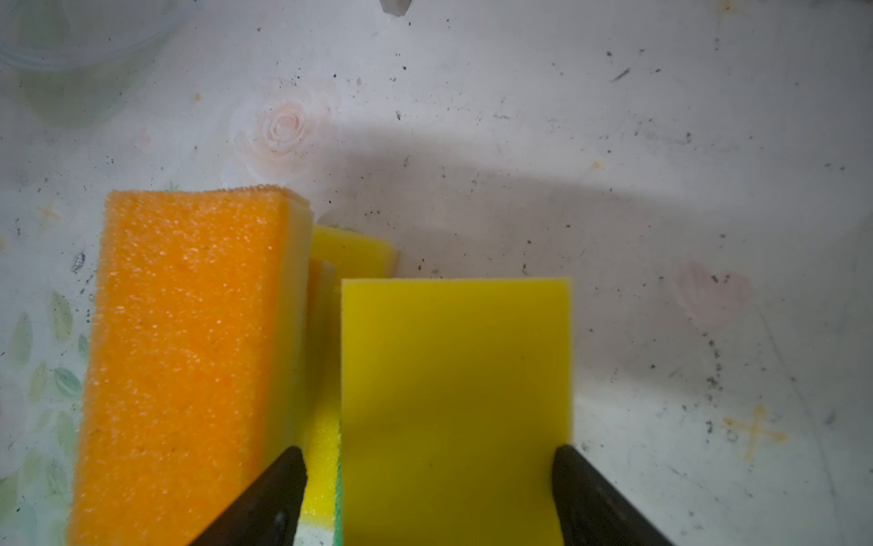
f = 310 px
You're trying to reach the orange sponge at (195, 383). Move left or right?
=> Left.
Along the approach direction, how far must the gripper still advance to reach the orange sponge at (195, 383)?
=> 11 mm.
